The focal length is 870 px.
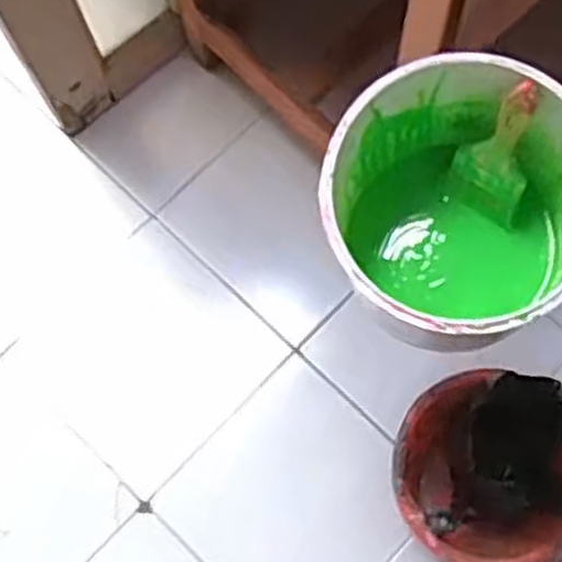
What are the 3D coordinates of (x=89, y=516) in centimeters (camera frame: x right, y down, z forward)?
(-26.4, 32.7, 123.0)

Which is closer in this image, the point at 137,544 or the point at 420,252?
the point at 420,252

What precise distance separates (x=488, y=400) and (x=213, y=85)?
2.296 ft

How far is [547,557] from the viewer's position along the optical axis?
1035mm

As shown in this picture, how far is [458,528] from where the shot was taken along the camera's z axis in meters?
1.05

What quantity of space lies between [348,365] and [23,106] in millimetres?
665

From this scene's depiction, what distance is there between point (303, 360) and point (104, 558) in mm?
387

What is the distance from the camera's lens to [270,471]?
125.2cm

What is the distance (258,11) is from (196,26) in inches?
3.98

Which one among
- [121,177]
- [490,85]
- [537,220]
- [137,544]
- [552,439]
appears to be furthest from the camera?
[121,177]

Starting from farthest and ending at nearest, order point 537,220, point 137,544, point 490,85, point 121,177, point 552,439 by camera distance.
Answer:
point 121,177 → point 137,544 → point 552,439 → point 537,220 → point 490,85

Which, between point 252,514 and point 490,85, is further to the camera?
point 252,514

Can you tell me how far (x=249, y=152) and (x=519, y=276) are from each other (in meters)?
0.71

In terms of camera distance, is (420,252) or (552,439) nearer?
(420,252)

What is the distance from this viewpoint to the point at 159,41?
1.39m

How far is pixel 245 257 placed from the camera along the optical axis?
1.33 meters

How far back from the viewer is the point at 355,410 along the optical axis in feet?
4.15

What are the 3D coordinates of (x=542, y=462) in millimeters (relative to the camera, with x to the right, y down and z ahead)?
(318, 221, 1030)

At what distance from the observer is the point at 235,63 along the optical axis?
1.28m

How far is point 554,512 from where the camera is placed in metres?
1.03

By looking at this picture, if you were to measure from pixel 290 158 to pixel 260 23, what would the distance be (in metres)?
0.20

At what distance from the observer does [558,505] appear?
102.6 centimetres

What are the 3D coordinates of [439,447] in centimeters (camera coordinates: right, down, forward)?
(19.5, 20.5, 105.2)
